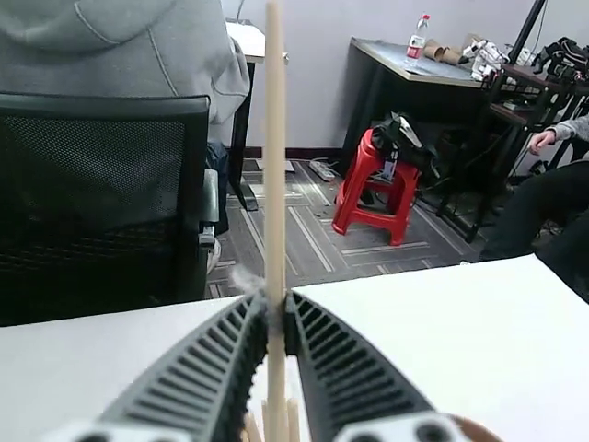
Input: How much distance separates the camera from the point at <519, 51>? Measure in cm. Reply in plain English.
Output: The camera sees the point at <519, 51> at a depth of 212.2 cm.
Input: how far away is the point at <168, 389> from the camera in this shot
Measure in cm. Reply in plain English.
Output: In camera coordinates, the point at <168, 389> has a depth of 8.6 cm.
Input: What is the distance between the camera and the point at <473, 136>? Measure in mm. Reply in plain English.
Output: Relative to the camera, the point at <473, 136> sits at a depth of 2256 mm.
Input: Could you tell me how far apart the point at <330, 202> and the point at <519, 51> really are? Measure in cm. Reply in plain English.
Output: The estimated distance from the point at <519, 51> to the point at <330, 202> is 121.5 cm.
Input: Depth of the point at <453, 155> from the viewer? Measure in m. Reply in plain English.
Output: The distance from the camera to the point at <453, 155> is 2.387 m.
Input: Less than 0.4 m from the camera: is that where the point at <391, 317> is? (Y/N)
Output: N.
